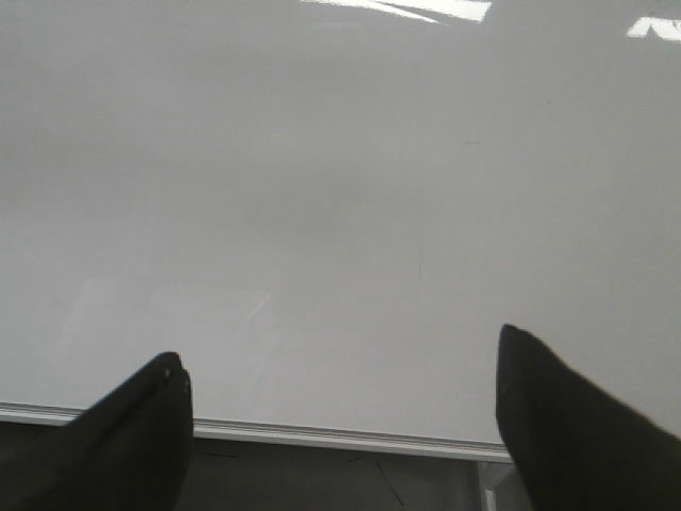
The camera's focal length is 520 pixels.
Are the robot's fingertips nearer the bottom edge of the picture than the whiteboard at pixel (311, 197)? Yep.
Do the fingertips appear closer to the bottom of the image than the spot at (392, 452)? Nope.
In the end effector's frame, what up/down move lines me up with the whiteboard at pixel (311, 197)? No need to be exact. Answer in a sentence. The gripper should go 3 centimeters down.
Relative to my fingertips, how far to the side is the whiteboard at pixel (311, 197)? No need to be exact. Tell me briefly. Approximately 2 centimeters to the left.
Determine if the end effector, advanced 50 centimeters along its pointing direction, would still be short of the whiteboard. Nope.
